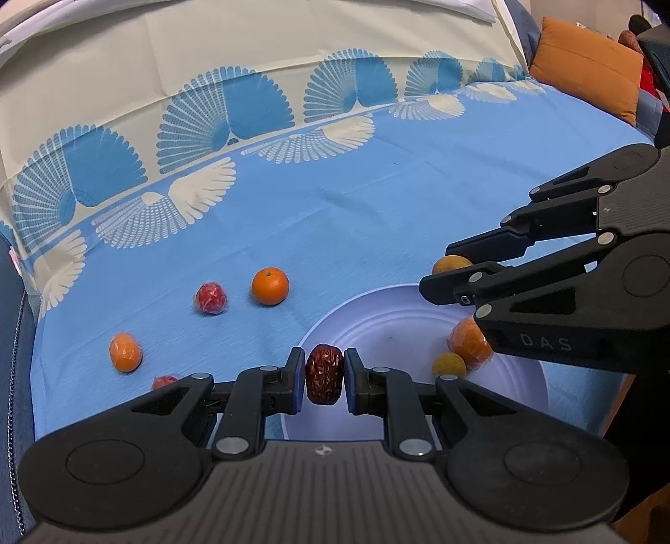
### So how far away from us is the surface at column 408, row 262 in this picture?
12.7 inches

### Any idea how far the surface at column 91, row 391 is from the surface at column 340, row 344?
10.6 inches

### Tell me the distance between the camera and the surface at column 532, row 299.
3.5 inches

